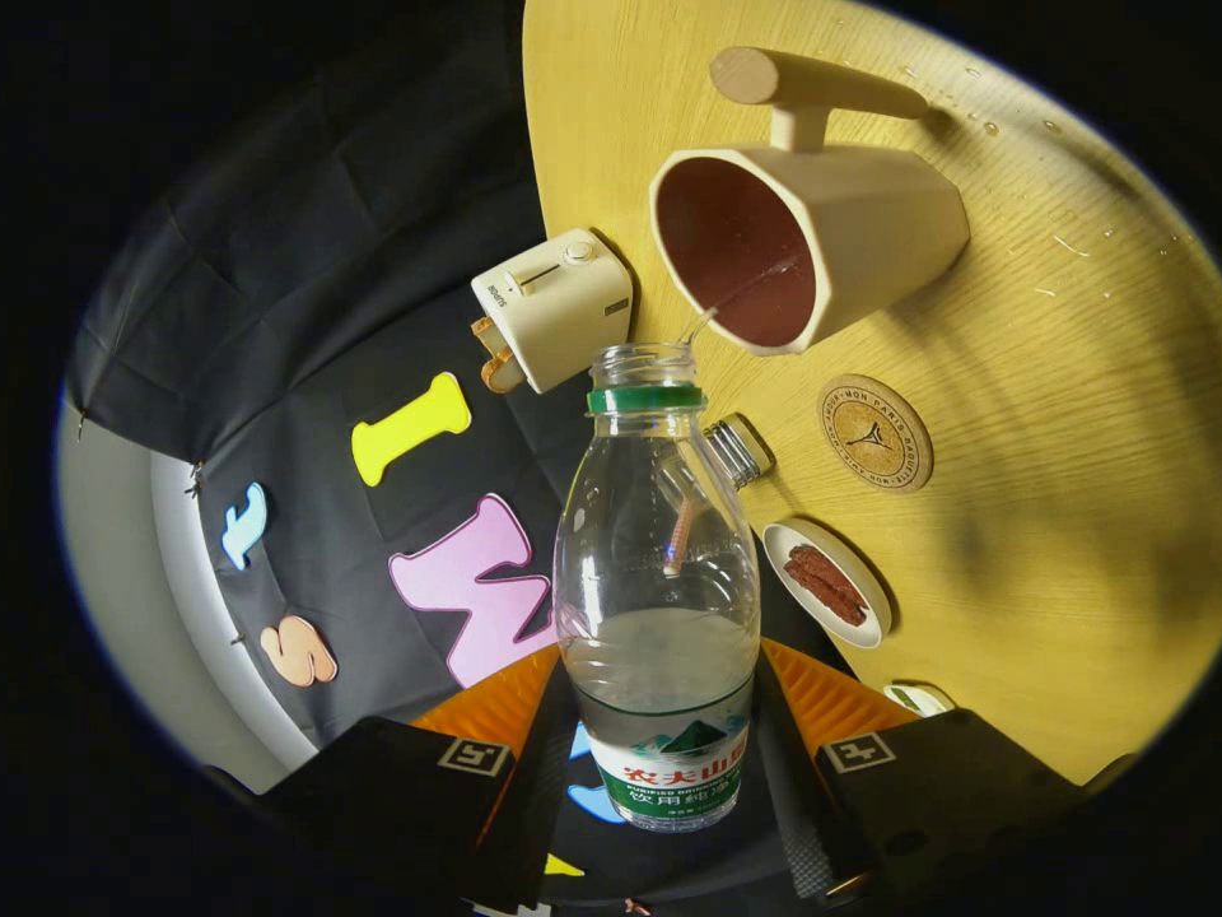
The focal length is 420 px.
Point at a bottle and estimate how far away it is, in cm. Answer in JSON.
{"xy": [656, 577], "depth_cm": 9.7}
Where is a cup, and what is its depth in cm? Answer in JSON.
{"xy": [808, 227], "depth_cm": 8.1}
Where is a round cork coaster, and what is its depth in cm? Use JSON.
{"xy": [877, 434], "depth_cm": 26.0}
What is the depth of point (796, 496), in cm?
43.6
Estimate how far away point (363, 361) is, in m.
0.740
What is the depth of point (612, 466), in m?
0.103
